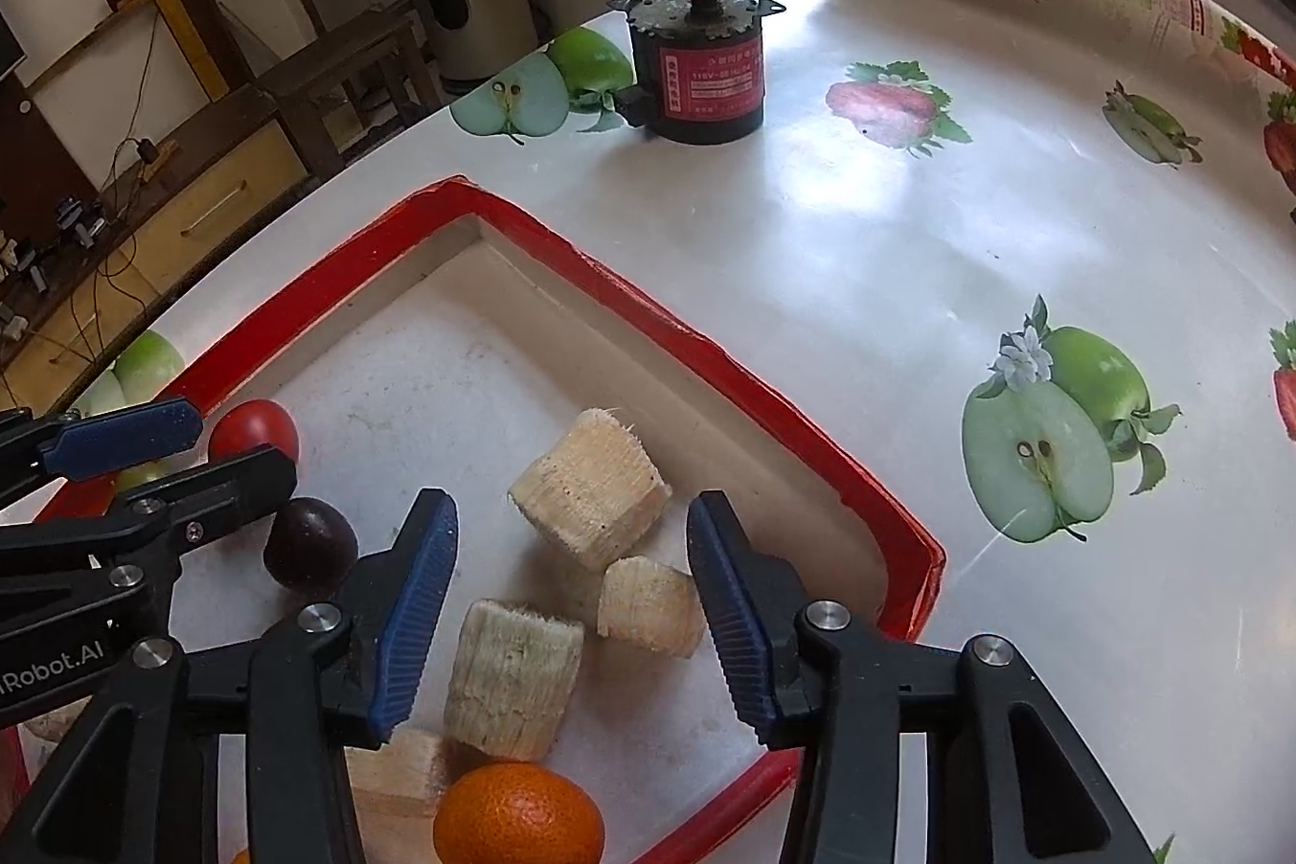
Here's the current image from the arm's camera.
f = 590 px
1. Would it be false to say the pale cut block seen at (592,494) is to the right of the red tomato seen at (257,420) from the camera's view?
no
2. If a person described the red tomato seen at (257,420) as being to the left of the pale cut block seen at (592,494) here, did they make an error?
no
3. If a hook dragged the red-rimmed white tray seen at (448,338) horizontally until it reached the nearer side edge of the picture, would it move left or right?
left
